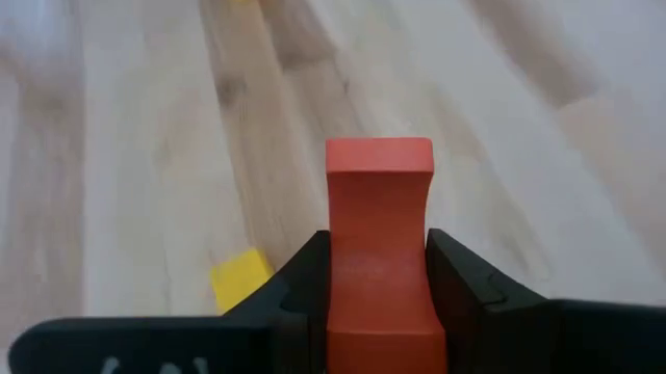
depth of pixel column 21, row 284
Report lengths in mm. Pixel column 21, row 284 sits about 174 mm away.
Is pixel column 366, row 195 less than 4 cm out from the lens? no
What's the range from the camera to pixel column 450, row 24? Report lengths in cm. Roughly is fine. Looks like 22 cm.
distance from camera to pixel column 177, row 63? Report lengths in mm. I'd estimate 228 mm.
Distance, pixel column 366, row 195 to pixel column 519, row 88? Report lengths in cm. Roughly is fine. Approximately 15 cm.
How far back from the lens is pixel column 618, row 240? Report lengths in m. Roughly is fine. Close to 0.15 m.
